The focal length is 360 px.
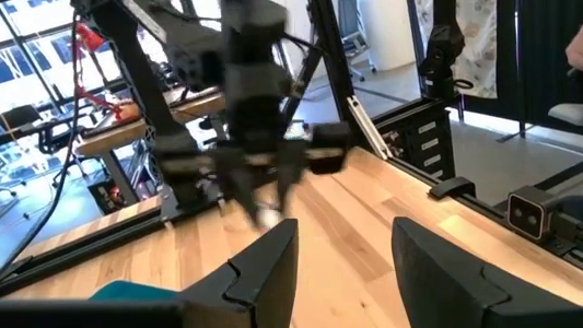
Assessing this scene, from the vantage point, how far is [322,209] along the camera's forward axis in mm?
575

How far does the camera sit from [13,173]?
13.225 ft

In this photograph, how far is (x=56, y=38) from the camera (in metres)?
3.76

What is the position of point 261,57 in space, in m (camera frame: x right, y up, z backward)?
(-0.028, 0.104, -0.352)

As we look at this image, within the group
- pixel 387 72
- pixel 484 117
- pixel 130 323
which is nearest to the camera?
pixel 130 323

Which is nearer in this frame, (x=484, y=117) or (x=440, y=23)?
(x=440, y=23)

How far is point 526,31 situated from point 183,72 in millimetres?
2189

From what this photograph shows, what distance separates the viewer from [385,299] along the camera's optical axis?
37.0cm

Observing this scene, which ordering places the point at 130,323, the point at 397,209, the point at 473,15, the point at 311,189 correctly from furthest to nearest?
1. the point at 473,15
2. the point at 311,189
3. the point at 397,209
4. the point at 130,323

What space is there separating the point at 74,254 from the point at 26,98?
3953 millimetres

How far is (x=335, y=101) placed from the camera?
0.74 m

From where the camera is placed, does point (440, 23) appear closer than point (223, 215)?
No

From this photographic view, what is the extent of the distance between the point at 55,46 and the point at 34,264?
3884 mm

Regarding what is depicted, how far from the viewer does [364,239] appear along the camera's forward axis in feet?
1.55

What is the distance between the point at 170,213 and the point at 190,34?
371mm

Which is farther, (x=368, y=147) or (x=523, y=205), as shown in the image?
(x=368, y=147)

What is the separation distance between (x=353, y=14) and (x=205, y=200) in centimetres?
411.9

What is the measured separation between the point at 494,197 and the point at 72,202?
3.72m

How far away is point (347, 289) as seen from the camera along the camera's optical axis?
15.79 inches

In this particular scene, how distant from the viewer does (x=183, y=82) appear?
0.44 meters

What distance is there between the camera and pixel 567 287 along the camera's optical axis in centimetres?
31.1

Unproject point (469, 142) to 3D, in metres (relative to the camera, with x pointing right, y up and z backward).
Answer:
(1.240, 0.149, -2.381)

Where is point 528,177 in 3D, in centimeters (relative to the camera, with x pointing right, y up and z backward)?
(129.5, -7.4, -183.5)
